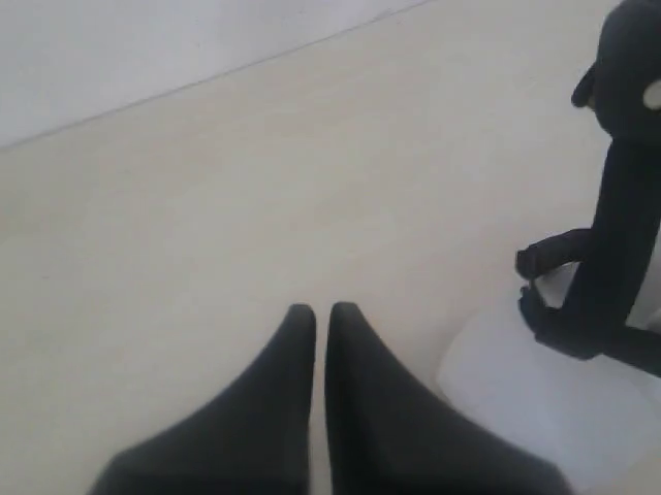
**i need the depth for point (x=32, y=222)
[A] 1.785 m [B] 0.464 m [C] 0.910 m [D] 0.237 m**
B

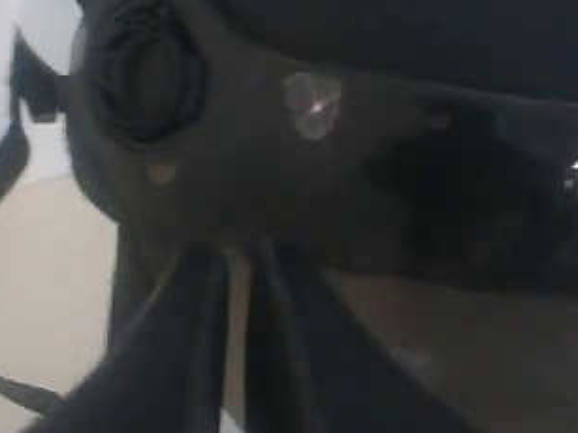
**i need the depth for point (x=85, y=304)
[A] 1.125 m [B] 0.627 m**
B

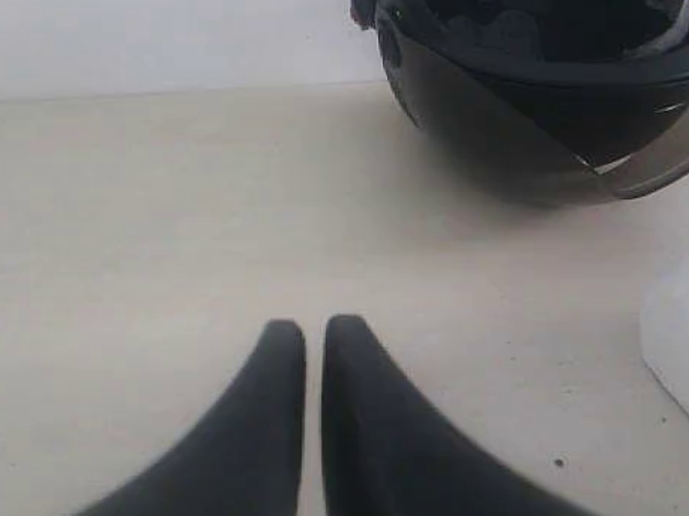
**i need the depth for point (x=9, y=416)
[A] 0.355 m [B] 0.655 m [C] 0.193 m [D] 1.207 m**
A

